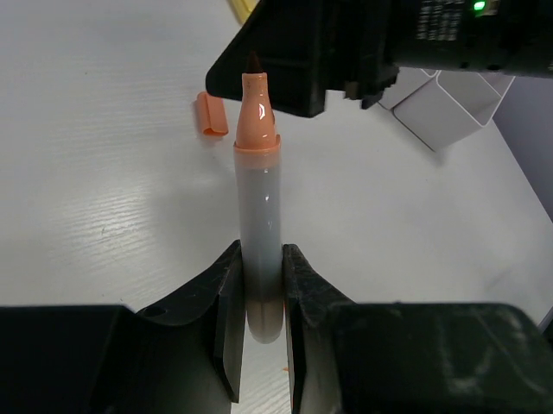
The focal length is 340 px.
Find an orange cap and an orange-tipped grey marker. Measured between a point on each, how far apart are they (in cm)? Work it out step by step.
Orange cap: at (210, 107), depth: about 29.0 cm
Orange-tipped grey marker: at (257, 141), depth: about 9.8 cm
Gap in the image plane: about 8.8 cm
Depth gap = 29.0 - 9.8 = 19.2 cm
Distance = sqrt(gap in the image plane^2 + depth gap^2) = sqrt(8.8^2 + 19.2^2) = 21.1 cm
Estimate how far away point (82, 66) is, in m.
0.260
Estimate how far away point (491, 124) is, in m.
0.599
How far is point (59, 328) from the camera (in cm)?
3.3
